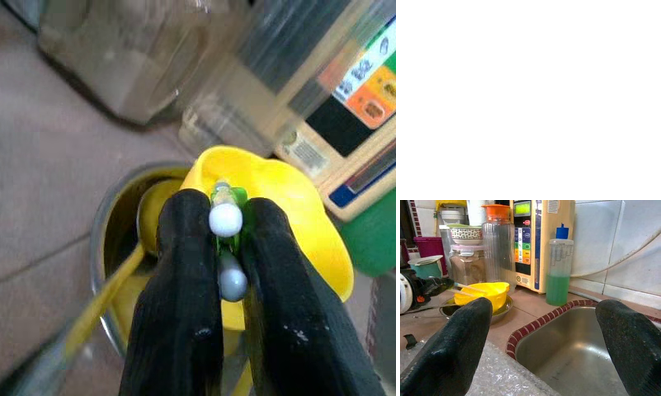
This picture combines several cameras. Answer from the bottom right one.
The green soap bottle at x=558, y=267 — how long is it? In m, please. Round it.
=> 0.21 metres
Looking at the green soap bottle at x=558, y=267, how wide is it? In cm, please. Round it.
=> 6 centimetres
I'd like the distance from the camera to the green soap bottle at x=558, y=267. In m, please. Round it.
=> 0.40 metres
